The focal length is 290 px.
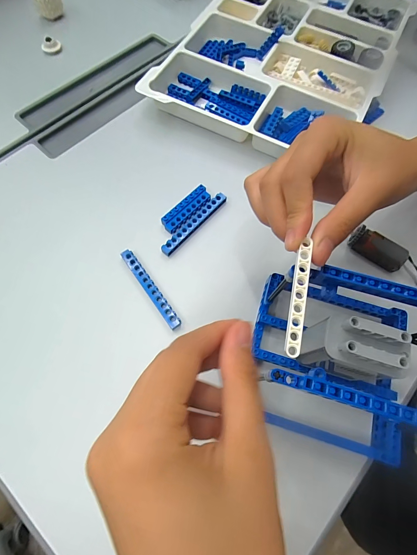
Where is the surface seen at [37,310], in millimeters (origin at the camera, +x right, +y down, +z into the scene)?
(-194, 37, 324)

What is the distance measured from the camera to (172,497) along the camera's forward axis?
3.64 inches

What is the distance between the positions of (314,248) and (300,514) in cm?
21.3

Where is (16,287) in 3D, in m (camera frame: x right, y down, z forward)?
(-0.215, 0.011, 0.319)

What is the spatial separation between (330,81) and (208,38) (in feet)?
0.63

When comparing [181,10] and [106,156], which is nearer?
[106,156]

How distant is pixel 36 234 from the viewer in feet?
1.10

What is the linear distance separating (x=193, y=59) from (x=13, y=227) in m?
0.31

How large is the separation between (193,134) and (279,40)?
0.602ft

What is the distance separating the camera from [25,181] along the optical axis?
336mm

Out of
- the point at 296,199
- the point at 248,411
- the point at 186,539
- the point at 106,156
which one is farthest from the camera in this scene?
the point at 106,156

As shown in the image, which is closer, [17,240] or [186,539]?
[186,539]

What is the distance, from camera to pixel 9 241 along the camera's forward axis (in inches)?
12.78

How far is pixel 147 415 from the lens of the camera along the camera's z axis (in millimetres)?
103

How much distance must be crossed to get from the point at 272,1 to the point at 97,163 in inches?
14.37

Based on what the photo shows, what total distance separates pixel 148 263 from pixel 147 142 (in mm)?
167

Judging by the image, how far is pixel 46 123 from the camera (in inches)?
14.36

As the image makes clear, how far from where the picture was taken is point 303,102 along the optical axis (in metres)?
0.36

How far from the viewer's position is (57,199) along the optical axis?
1.136 feet

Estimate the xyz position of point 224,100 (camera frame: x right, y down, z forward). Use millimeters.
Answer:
(20, -227, 366)

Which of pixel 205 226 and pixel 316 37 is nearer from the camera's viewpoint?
pixel 205 226

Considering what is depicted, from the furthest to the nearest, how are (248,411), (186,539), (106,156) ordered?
(106,156) > (248,411) > (186,539)

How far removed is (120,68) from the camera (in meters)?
0.40
